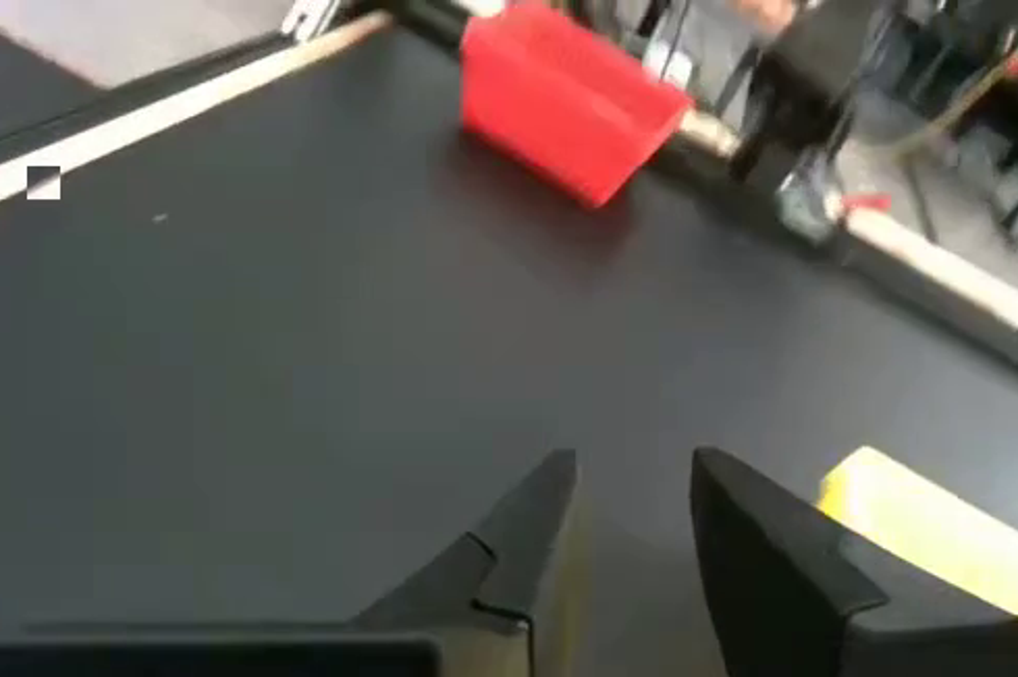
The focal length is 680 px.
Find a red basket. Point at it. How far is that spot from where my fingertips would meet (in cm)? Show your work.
Where the fingertips would meet: at (653, 489), depth: about 10.9 cm
Red basket: at (566, 102), depth: about 47.7 cm
Ahead = object depth - fingertip depth = 47.7 - 10.9 = 36.8 cm
Right of the fingertips: about -2.5 cm
Down from the fingertips: about -20.8 cm
Total distance = sqrt(ahead^2 + right^2 + down^2) = sqrt(36.8^2 + (-2.5)^2 + (-20.8)^2) = 42.3 cm
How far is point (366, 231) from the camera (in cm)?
38.1
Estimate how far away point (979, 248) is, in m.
3.281
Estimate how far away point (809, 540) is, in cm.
7.5
